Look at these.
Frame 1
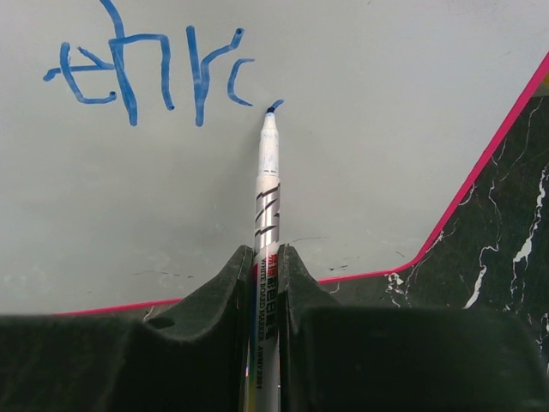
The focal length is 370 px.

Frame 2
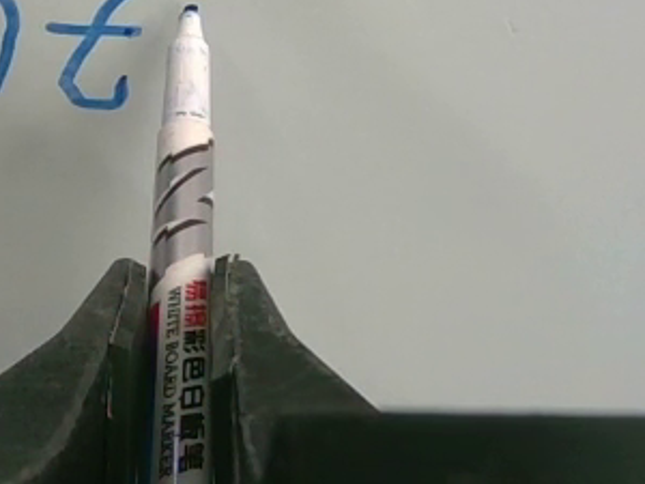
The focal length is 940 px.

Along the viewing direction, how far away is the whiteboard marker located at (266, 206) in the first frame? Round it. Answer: From the lens, the whiteboard marker located at (266, 206) in the first frame is about 14 centimetres away.
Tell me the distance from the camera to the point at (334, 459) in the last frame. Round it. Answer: The point at (334, 459) in the last frame is at a depth of 4 centimetres.
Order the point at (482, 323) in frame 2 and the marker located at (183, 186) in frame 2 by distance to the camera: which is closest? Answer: Of the two, the point at (482, 323) in frame 2 and the marker located at (183, 186) in frame 2, the one nearest the camera is the marker located at (183, 186) in frame 2.
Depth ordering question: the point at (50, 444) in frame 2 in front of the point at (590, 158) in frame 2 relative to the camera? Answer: Yes.
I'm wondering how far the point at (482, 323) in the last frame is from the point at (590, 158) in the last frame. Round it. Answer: The actual distance between the point at (590, 158) in the last frame and the point at (482, 323) in the last frame is close to 6 centimetres.
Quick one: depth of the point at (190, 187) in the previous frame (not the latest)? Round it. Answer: Along the camera's viewing axis, the point at (190, 187) in the previous frame (not the latest) is 19 centimetres out.
